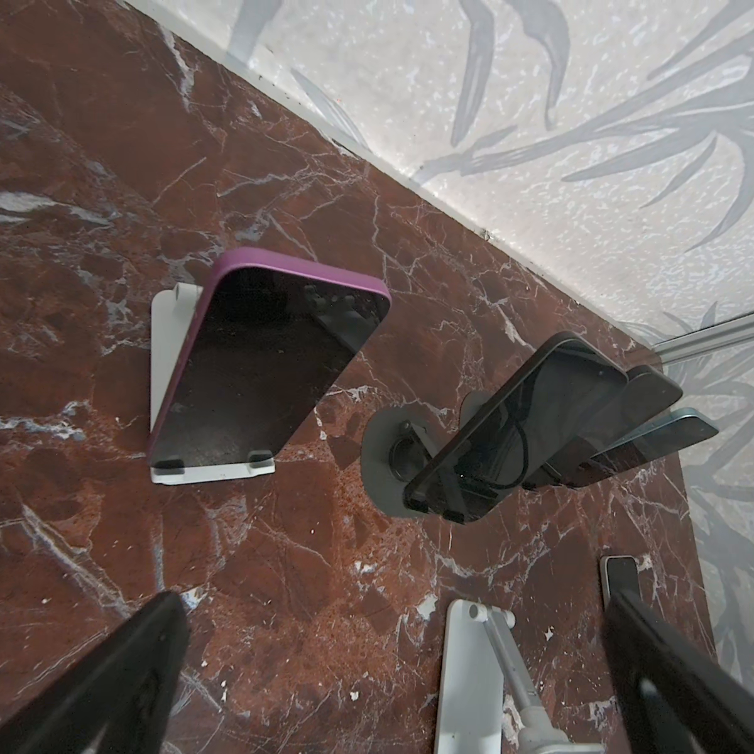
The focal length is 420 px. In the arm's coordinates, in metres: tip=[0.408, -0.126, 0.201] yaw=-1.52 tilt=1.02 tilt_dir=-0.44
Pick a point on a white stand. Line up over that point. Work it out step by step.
White stand: pixel (173, 307)
Where the gripper would land: (181, 588)
Error right in the image ≈ -0.033 m
Error up in the image ≈ 0.146 m
Image right, in the arm's axes = (cos(yaw), sin(yaw)) = (cos(-1.52), sin(-1.52)) = (0.051, -0.999)
Image up, in the arm's axes = (-sin(yaw), cos(yaw)) = (0.999, 0.051)
Move = error right × image right + error up × image up = -0.033 × (0.051, -0.999) + 0.146 × (0.999, 0.051) = (0.144, 0.040) m
Goal = tip + move = (0.408, -0.126) + (0.144, 0.040) = (0.552, -0.086) m
Distance to move = √(0.144² + 0.040²) = 0.149 m
Lined up before the move (within 0.02 m)? 0.149 ≥ 0.02, so no
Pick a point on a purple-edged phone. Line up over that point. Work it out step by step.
Purple-edged phone: pixel (286, 318)
Where the gripper would land: (181, 588)
Error right in the image ≈ -0.010 m (as if seen from straight overhead; perspective puts the point's pixel right of the landing spot)
Error up in the image ≈ 0.092 m
Image right, in the arm's axes = (cos(yaw), sin(yaw)) = (cos(-1.52), sin(-1.52)) = (0.051, -0.999)
Image up, in the arm's axes = (-sin(yaw), cos(yaw)) = (0.999, 0.051)
Move = error right × image right + error up × image up = -0.010 × (0.051, -0.999) + 0.092 × (0.999, 0.051) = (0.091, 0.015) m
Goal = tip + move = (0.408, -0.126) + (0.091, 0.015) = (0.499, -0.111) m
Distance to move = √(0.091² + 0.015²) = 0.092 m
Lined up before the move (within 0.02 m)? 0.092 ≥ 0.02, so no
